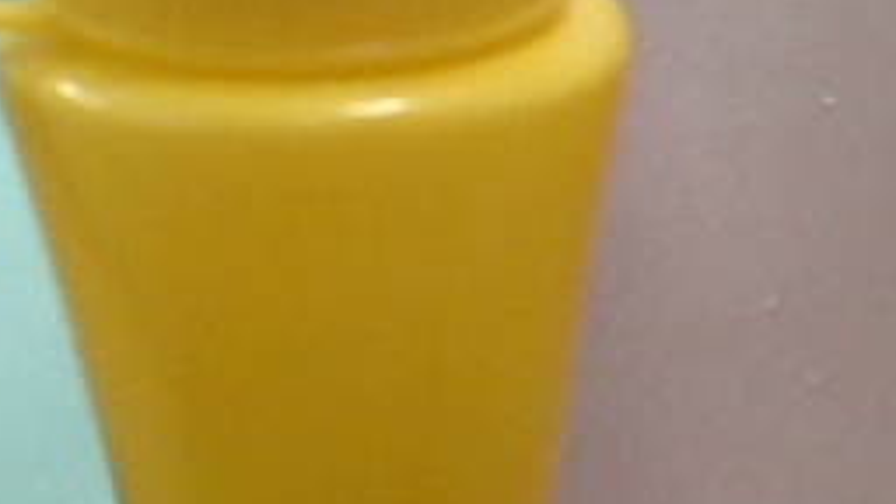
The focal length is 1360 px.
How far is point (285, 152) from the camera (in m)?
0.08
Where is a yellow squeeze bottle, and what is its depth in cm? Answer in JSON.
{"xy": [313, 85], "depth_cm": 8.3}
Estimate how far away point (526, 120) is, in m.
0.09
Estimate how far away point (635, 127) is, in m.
0.36
